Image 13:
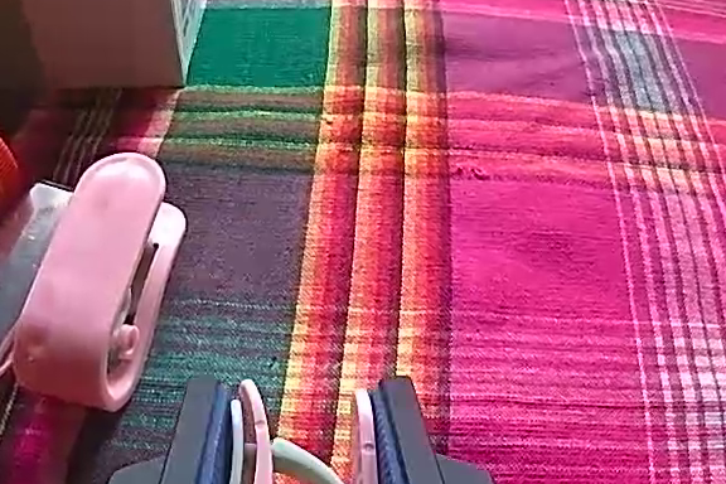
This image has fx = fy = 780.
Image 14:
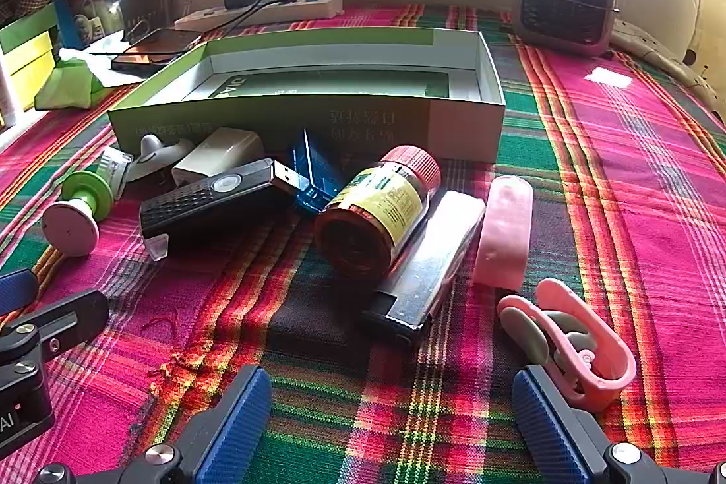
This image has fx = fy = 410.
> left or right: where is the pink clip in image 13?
left
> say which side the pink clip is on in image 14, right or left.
right
